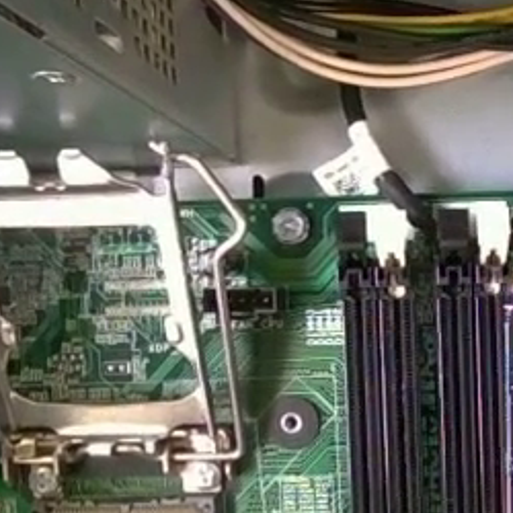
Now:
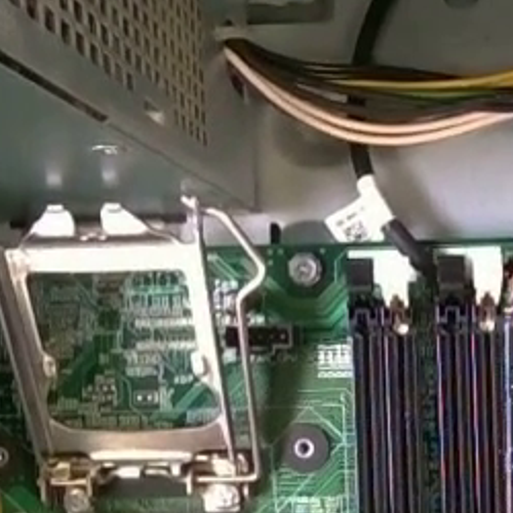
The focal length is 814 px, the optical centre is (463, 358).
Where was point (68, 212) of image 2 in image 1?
[22, 159]
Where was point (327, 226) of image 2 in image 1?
[315, 179]
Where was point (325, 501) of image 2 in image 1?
[314, 480]
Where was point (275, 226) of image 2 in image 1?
[259, 179]
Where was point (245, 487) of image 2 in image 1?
[227, 465]
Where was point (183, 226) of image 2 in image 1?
[156, 179]
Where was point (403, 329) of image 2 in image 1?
[399, 292]
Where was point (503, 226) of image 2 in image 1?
[510, 179]
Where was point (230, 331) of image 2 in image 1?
[208, 294]
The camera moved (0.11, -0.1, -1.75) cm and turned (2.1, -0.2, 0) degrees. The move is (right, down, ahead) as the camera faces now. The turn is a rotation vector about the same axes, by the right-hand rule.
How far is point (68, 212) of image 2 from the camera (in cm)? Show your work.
Match in image 1: (22, 159)
Lens distortion: too large to triangulate
Estimated depth ≈ 16.8 cm
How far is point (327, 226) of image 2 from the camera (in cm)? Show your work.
Match in image 1: (315, 179)
Lens distortion: small
Without the rotation = (315, 179) rotated by (-2.1, 0.2, 0) degrees = (319, 210)
Disparity in y = 210 - 226 = -16 px
Pixels from centre = 210 - 358 = -148 px
Depth = (focal length × move down - pixels from centre × move ahead) / disparity = (814 × (-0.1) - (-148) × (-1.75)) / (-16) = (-81.4 - 259) / (-16) = -340.4 / (-16) = 21.3 cm
